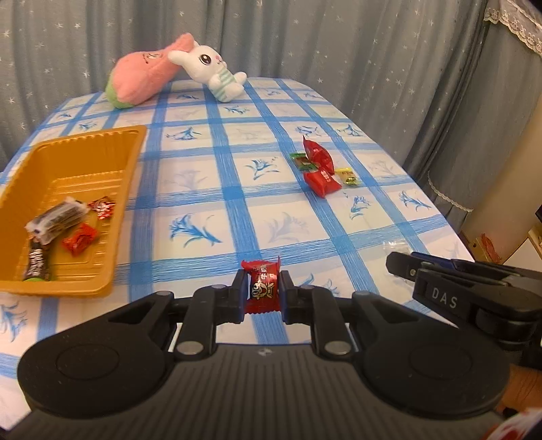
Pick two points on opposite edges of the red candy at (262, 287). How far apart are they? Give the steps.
Actual size ≈ 3.2 cm
Opposite edges: (260, 260), (264, 312)
Apparent size = √((264 - 260)² + (312 - 260)²) = 52 px
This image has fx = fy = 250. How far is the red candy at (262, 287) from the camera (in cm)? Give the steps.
Depth = focal length · actual size / apparent size = 250 · 3.2 / 52 = 15.4 cm
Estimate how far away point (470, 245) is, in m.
1.079
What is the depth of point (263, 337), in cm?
21.1
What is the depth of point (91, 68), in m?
0.564
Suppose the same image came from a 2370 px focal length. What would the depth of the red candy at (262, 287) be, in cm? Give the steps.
Depth = focal length · actual size / apparent size = 2370 · 3.2 / 52 = 145.8 cm
